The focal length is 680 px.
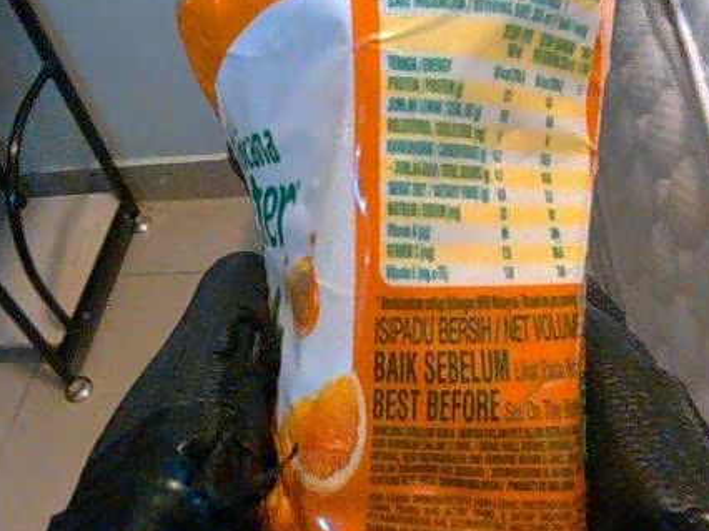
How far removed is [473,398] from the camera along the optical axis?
0.062 metres

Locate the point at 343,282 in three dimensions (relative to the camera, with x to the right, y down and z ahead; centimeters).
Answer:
(-0.1, 0.1, 6.2)

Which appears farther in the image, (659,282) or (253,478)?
(659,282)

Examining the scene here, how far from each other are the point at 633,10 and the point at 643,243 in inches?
7.92

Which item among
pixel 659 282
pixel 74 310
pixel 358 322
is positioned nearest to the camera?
pixel 358 322

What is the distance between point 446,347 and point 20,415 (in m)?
1.066

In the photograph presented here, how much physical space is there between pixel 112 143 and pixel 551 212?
117.1cm

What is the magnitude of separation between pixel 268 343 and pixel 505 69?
37 millimetres

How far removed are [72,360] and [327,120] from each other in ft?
3.341

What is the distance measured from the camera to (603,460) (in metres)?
0.063

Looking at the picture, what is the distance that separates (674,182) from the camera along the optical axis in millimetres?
446

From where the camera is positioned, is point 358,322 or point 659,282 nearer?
point 358,322

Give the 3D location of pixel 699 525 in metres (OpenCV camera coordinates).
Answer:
(0.027, 0.020, 0.055)

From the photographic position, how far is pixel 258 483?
63mm

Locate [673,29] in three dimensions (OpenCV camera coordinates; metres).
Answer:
(0.233, -0.173, 0.490)

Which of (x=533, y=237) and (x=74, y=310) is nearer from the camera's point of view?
(x=533, y=237)

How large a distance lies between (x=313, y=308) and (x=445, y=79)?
0.024 meters

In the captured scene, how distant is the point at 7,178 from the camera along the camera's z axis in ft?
2.854

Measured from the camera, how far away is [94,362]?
1.016 meters

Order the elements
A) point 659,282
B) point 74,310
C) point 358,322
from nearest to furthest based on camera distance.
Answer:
1. point 358,322
2. point 659,282
3. point 74,310

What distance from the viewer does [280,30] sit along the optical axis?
0.207 feet

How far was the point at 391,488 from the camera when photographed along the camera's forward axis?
0.062 metres

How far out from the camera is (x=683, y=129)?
0.446 meters
